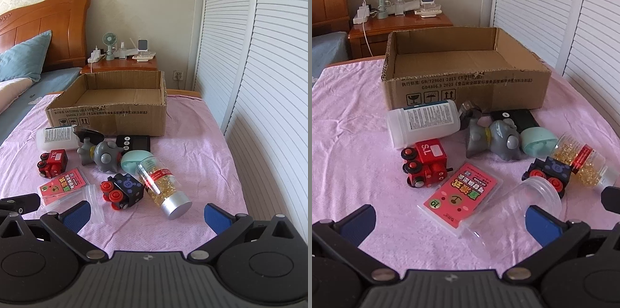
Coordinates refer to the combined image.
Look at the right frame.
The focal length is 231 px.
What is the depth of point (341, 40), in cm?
84.6
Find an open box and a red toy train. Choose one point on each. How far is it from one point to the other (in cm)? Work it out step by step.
Open box: pixel (466, 90), depth: about 31.3 cm
Red toy train: pixel (424, 163), depth: about 25.2 cm
Difference in the image plane: about 11.0 cm
Depth difference = 31.3 - 25.2 = 6.1 cm
Distance = sqrt(difference in the image plane^2 + depth difference^2) = sqrt(11.0^2 + 6.1^2) = 12.6 cm
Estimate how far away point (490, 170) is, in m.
0.281
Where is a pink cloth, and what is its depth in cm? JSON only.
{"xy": [336, 142], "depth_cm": 30.7}
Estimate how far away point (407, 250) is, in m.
0.209
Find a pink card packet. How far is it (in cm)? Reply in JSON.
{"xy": [461, 194], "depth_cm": 24.5}
